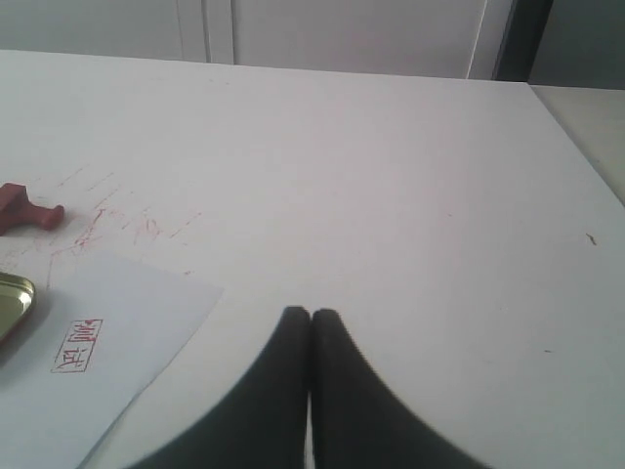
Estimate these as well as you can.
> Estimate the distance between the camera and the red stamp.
Somewhere near 29.4 cm.
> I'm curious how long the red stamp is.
It measures roughly 3.7 cm.
